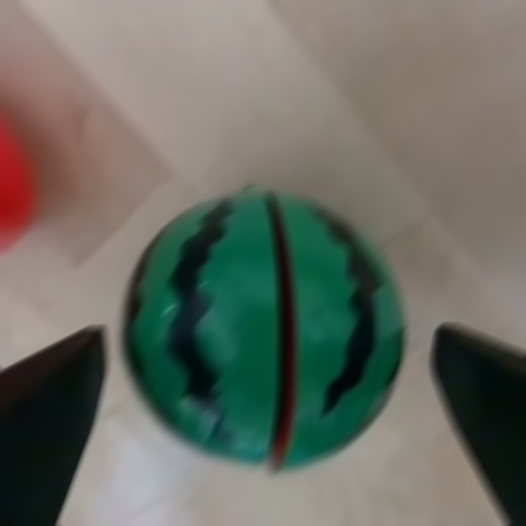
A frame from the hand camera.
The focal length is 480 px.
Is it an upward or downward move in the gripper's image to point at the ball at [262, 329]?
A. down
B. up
B.
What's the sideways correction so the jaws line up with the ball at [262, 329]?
left 0.4 cm
